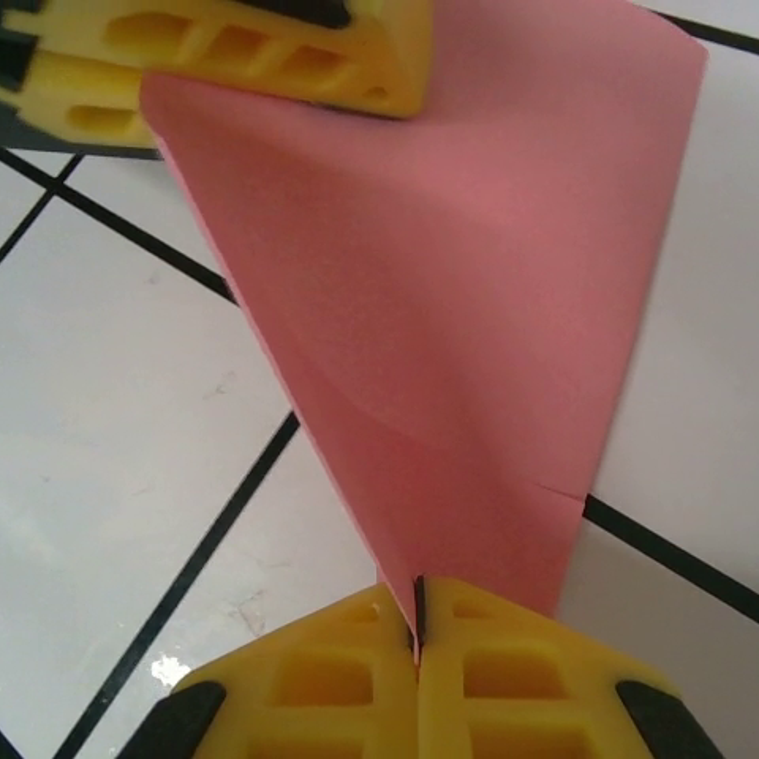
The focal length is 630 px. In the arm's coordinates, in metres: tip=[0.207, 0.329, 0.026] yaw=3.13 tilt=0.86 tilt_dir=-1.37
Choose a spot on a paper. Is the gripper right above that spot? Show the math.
Paper: pixel (441, 269)
Going straight down, the gripper lands at: (441, 617)
Gap right in the image ≈ 0.004 m
Gap up in the image ≈ 0.062 m
Image right, in the arm's axes = (cos(yaw), sin(yaw)) = (cos(3.13), sin(3.13)) = (-1.000, 0.012)
Image up, in the arm's axes = (-sin(yaw), cos(yaw)) = (-0.012, -1.000)
Move = gap right · image right + gap up · image up = 0.004 · (-1.000, 0.012) + 0.062 · (-0.012, -1.000) = (-0.005, -0.062) m
New position = tip + move = (0.207, 0.329) + (-0.005, -0.062) = (0.202, 0.267) m
Length of the move = √((-0.005)² + (-0.062)²) = 0.062 m
Lined up (within 0.02 m)? 0.062 ≥ 0.02, so no
